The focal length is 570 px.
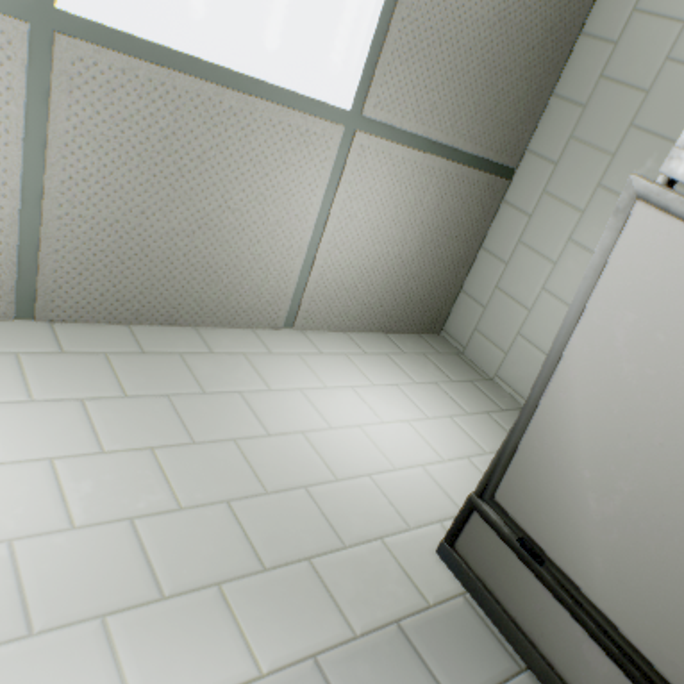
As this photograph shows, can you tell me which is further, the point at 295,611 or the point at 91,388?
the point at 91,388

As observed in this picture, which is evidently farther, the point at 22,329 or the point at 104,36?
the point at 22,329

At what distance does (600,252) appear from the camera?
3.54 ft

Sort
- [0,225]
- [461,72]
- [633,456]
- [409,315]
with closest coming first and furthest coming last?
[633,456], [0,225], [461,72], [409,315]

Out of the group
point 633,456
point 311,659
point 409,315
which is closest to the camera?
point 633,456

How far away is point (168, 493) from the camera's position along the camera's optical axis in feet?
5.01

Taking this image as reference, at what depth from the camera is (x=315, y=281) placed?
8.36ft

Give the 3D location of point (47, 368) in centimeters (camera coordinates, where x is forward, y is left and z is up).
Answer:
(184, 89, -10)

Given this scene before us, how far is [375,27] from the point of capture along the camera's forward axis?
2099 millimetres

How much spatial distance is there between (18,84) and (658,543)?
1.93 meters

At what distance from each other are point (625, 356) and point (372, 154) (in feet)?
5.12

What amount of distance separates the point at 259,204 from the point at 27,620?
1.55 metres

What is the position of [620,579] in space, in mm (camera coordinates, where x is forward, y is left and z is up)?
(1110, -590, -503)

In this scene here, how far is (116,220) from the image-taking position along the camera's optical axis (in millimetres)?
2003

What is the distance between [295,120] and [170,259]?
2.17 feet

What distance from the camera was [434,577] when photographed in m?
1.54

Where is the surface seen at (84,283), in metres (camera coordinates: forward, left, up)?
(2.06, 0.86, 0.18)

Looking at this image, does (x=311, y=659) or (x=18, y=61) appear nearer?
(x=311, y=659)

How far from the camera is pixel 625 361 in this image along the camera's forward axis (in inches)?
41.6

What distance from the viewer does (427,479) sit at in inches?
76.6

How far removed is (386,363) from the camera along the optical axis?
8.70 feet

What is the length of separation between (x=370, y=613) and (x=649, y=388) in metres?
0.85

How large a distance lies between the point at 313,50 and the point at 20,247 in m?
1.13
